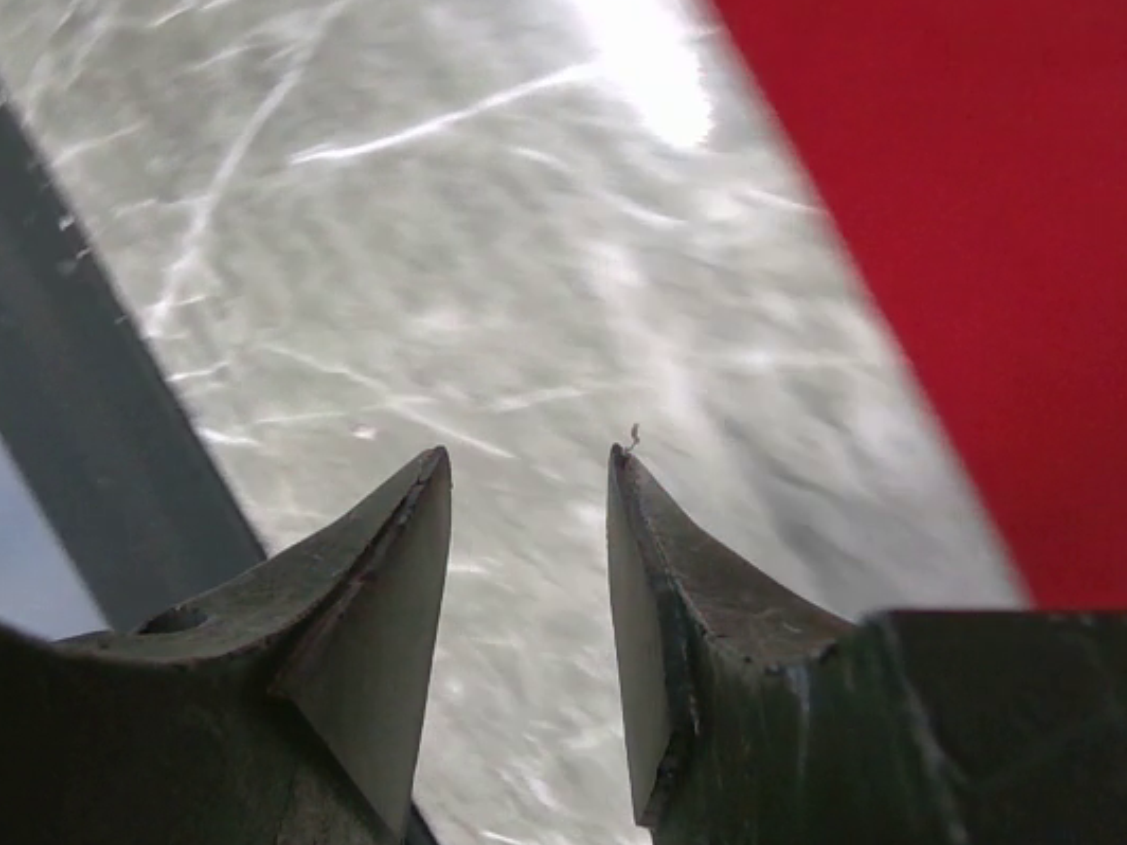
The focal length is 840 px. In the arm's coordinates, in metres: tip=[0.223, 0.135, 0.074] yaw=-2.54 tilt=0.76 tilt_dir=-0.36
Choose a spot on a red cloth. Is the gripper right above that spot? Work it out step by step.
Red cloth: at (977, 45)
Spot straight below the gripper: (662, 380)
Offset right in the image ≈ 0.061 m
Offset up in the image ≈ 0.075 m
Image right, in the arm's axes = (cos(yaw), sin(yaw)) = (cos(-2.54), sin(-2.54)) = (-0.824, -0.566)
Image up, in the arm's axes = (-sin(yaw), cos(yaw)) = (0.566, -0.824)
Move = offset right × image right + offset up × image up = 0.061 × (-0.824, -0.566) + 0.075 × (0.566, -0.824) = (-0.008, -0.096) m
Goal = tip + move = (0.223, 0.135) + (-0.008, -0.096) = (0.215, 0.039) m
Length of the move = √((-0.008)² + (-0.096)²) = 0.096 m
Lined up (within 0.02 m)? 0.096 ≥ 0.02, so no
